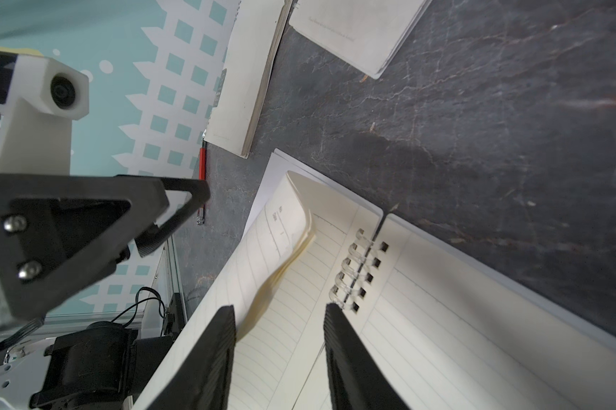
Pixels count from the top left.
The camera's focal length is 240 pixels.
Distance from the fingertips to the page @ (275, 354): 0.119 m.
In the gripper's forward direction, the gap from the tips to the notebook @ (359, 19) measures 0.163 m.
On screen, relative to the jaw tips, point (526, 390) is lower.
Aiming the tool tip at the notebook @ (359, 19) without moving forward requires 0.062 m right and 0.115 m up.
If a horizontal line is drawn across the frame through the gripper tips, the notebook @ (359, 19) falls above it.
